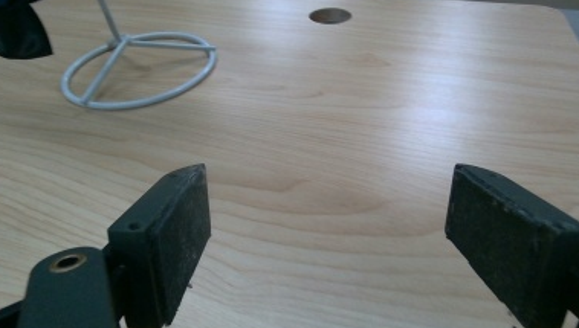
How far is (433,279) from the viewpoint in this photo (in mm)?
154

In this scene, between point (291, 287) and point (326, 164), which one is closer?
point (291, 287)

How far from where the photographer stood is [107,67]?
0.281 m

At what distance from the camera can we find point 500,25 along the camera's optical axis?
0.344 m

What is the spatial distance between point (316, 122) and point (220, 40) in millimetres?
173

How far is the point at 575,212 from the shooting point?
0.574 ft

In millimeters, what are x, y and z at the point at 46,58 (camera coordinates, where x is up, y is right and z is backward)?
(107, -246, -345)

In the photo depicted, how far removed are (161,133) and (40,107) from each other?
0.120 meters

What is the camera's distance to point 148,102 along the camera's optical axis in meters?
0.271

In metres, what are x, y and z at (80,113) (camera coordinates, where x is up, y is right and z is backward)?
(0.040, -0.167, -0.270)

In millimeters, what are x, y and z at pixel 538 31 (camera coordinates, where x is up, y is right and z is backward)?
(137, 256, -331)

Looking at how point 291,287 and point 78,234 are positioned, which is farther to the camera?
point 78,234

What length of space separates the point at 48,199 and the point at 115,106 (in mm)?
91

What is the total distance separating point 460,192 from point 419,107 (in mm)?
175

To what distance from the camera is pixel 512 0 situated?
1.142 meters

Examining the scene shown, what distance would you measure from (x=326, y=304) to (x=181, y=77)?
238 millimetres

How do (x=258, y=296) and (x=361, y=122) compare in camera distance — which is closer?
(x=258, y=296)

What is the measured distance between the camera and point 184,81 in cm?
29.7

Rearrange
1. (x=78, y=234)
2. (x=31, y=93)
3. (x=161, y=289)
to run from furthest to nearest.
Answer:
(x=31, y=93), (x=78, y=234), (x=161, y=289)

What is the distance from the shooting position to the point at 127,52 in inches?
13.45

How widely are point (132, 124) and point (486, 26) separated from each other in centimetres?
36.0

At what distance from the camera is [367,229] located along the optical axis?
0.579 ft

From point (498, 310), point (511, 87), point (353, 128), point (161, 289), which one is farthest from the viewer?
point (511, 87)
